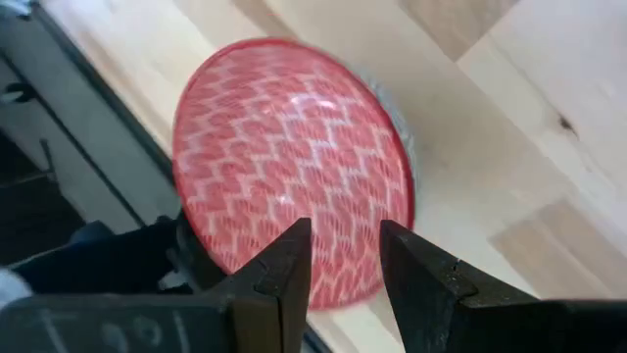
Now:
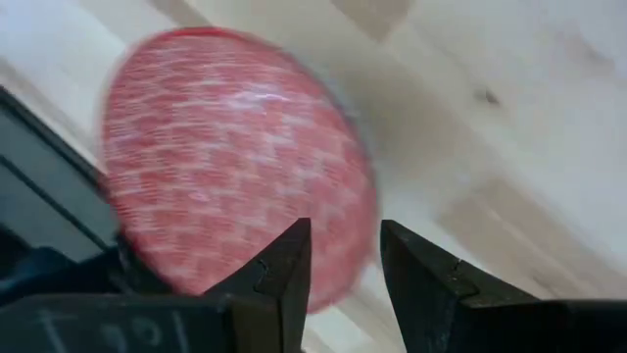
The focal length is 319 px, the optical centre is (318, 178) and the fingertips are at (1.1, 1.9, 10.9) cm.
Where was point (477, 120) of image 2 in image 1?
[548, 143]
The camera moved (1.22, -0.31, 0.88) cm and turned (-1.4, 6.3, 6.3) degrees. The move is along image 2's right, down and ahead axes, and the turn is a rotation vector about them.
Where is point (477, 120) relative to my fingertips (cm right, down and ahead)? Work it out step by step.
Same point in image 1: (548, 143)
Lens distortion: small
Corrected for the turn = (548, 143) rotated by (1.4, -6.3, -6.3) degrees = (494, 116)
Parallax in x = 494 - 477 = 17 px
Pixels from centre = 494 - 318 = 176 px
Depth = (focal length · move right - pixels from centre · move ahead) / parallax = (319 · 1.22 - 176 · 0.88) / 17 = (389.18 - 154.88) / 17 = 234.3 / 17 = 13.8 cm
Right of the camera = (x - centre x) · depth / focal length = (477 - 318) · 13.8 / 319 = 6.9 cm
Down from the camera = (y - centre y) · depth / focal length = (120 - 178) · 13.8 / 319 = -2.5 cm
From the fingertips = (right, down, depth) - fingertips = (6.9, -2.5, 13.8) - (1.1, 1.9, 10.9) = (5.8, -4.4, 2.9) cm
Would the fingertips close on that exact spot? no
